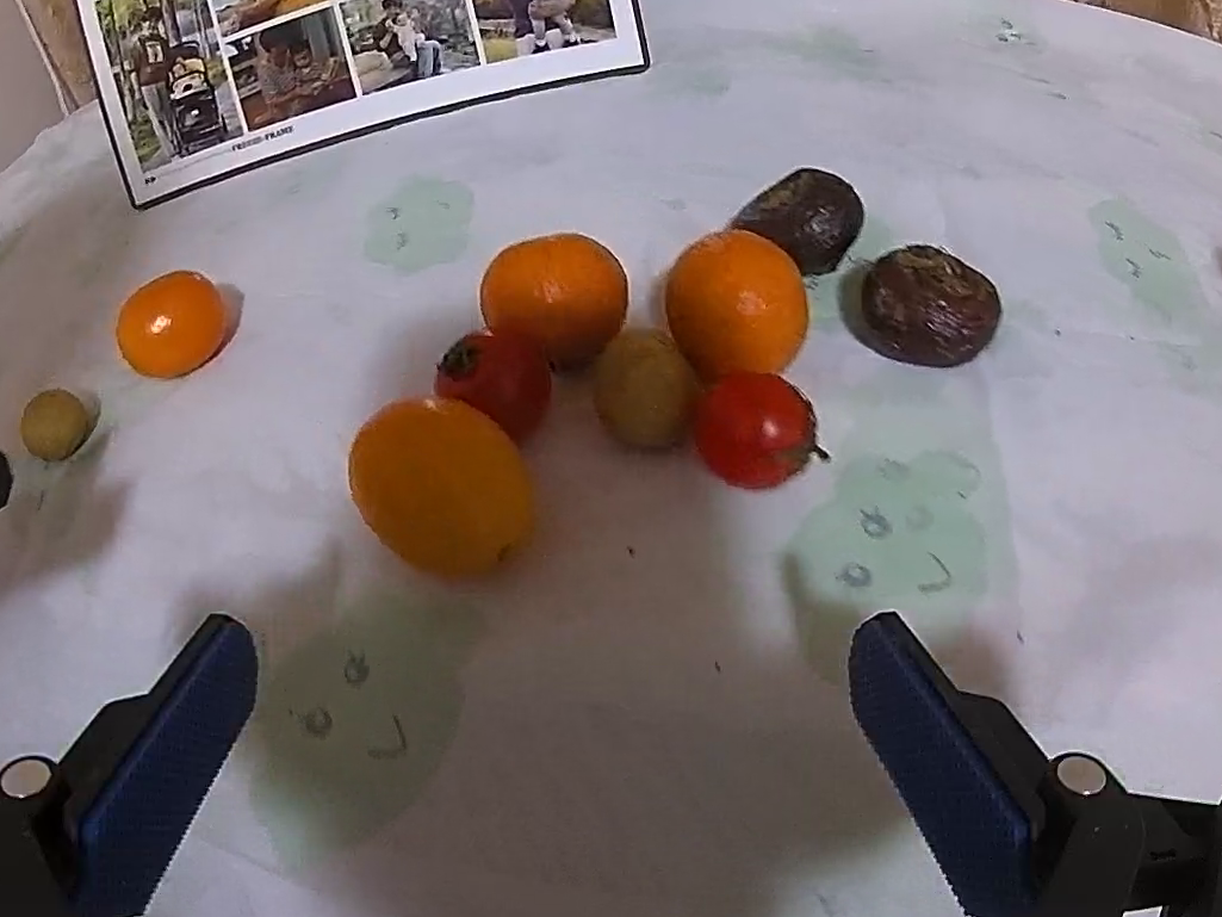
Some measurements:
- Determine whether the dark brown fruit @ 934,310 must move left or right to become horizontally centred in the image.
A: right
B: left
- B
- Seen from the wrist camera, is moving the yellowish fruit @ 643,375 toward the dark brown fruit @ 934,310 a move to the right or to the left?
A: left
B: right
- B
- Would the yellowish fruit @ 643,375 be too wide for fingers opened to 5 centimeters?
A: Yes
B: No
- B
